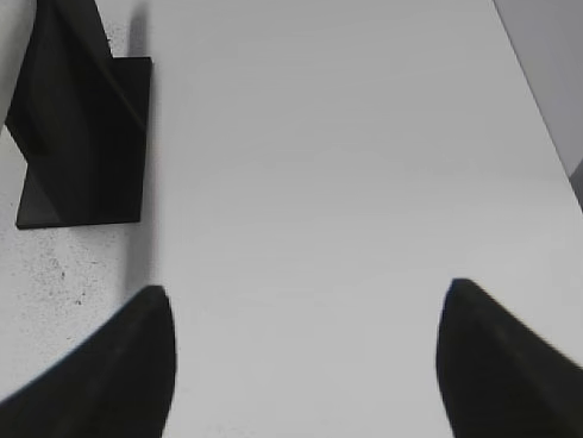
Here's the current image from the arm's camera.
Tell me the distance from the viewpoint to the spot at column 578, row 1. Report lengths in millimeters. Somewhere near 383 mm.
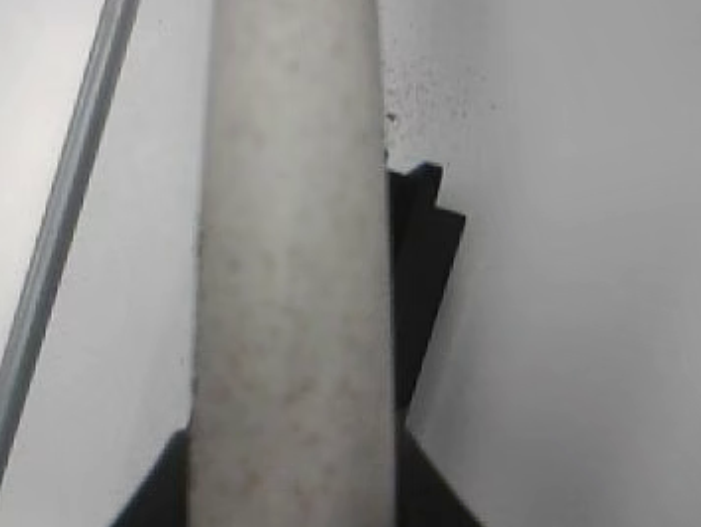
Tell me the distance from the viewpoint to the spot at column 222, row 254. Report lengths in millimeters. Somewhere near 93 mm.
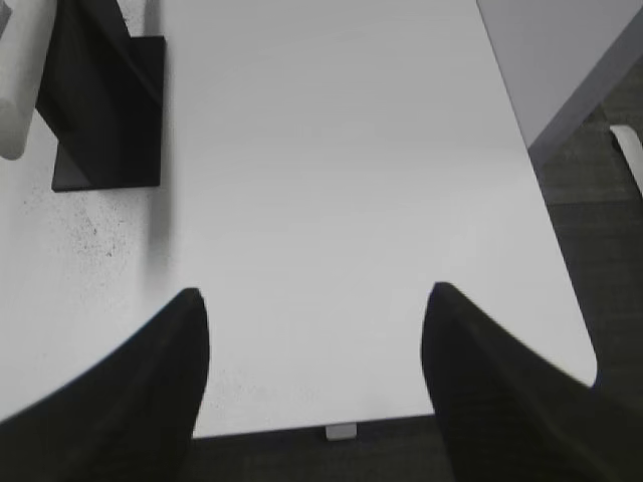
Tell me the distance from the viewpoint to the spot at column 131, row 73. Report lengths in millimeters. Somewhere near 376 mm.
